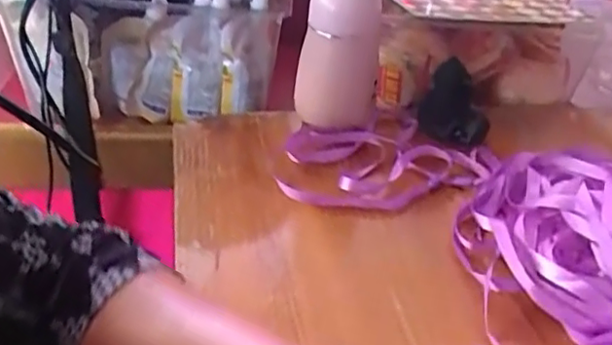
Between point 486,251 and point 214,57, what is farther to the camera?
point 214,57

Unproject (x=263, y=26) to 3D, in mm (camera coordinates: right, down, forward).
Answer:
(-44, -150, 644)

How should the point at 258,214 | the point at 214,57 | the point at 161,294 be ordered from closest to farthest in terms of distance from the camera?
1. the point at 161,294
2. the point at 258,214
3. the point at 214,57

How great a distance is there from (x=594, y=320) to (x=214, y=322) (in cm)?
24.3

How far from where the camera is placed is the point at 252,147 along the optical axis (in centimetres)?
58.5

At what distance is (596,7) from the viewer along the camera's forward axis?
1.41 meters

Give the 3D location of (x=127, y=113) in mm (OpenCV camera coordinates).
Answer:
(-194, -65, 693)

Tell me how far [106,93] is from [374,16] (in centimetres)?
31.3

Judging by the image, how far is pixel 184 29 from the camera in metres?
0.64

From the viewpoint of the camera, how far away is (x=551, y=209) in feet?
1.45

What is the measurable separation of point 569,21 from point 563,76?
0.10m

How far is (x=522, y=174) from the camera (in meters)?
0.52

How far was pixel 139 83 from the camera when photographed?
0.68 metres

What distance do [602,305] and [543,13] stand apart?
434 millimetres

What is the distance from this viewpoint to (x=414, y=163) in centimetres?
55.2

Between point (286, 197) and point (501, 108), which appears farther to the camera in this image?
point (501, 108)

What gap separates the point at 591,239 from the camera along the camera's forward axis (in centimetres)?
40.1

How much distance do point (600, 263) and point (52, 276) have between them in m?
0.31

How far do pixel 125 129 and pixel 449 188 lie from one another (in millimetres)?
357

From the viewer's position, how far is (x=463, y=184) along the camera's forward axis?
54.2 centimetres

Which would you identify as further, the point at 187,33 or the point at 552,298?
the point at 187,33

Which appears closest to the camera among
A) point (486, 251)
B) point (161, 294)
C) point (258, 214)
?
point (161, 294)

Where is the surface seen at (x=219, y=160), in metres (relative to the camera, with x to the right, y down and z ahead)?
(-0.077, -0.011, 0.558)
